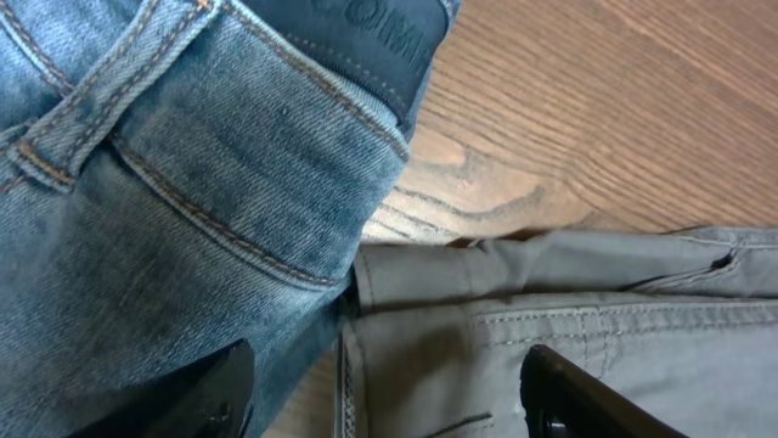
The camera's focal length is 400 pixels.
Prompt: how far away is the grey cloth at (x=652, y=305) from the camera in this shot
Response: 0.18 meters

Prompt: In the left-right direction, how far is the grey cloth from the fingers?
Response: 0.12 meters right

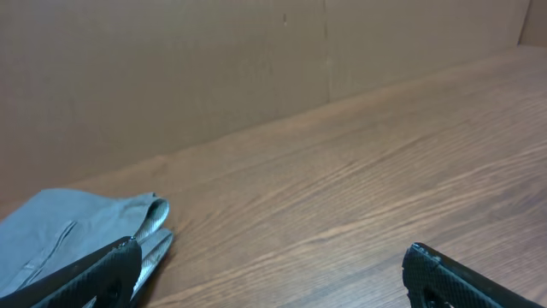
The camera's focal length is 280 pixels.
Prompt: how far away is the grey cloth at (x=69, y=222) from the camera in this shot
Response: 0.36 meters

Prompt: In the left-right direction, how far is the grey cloth at (x=69, y=222) from the fingers?
Response: 0.27 meters left

